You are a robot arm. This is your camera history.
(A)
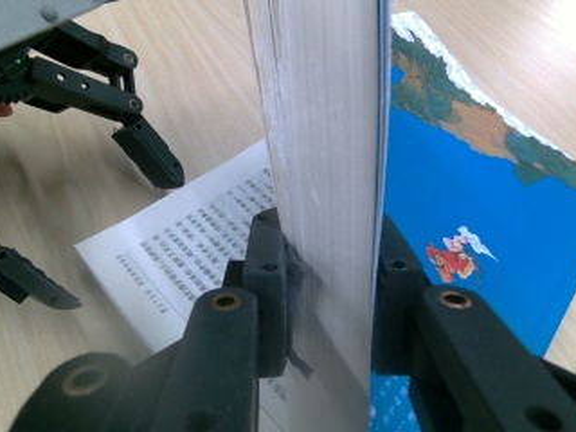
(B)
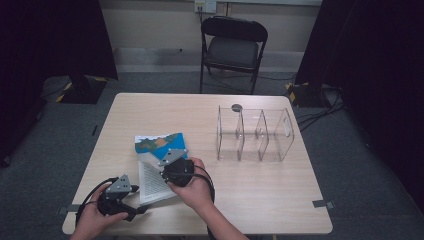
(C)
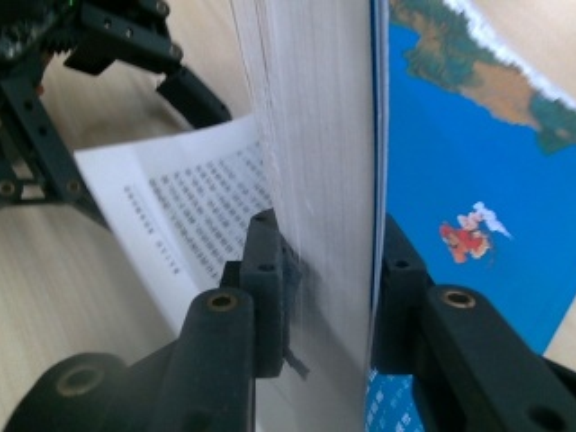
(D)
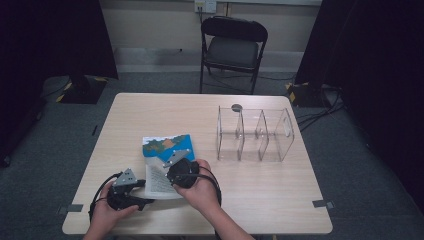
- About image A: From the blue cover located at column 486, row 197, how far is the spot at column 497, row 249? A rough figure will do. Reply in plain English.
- Just about 4 cm.
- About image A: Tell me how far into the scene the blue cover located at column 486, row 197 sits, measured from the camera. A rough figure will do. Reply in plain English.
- The blue cover located at column 486, row 197 sits about 25 cm away.
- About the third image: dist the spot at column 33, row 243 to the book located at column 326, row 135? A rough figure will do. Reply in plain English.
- Roughly 19 cm in a straight line.
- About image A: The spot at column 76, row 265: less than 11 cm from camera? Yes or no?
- No.
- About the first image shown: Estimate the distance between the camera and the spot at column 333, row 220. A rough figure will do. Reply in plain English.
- Looks like 8 cm.
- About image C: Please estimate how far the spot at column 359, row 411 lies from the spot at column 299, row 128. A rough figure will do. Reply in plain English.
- Looks like 6 cm.
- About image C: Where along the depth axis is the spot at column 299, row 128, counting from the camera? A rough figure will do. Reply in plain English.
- I'd say 8 cm.
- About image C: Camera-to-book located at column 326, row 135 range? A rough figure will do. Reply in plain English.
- 8 cm.
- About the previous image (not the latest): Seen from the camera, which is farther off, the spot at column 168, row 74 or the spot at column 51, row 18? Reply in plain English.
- My answer is the spot at column 168, row 74.
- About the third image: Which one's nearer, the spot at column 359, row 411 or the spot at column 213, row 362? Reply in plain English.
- The spot at column 213, row 362, I think.
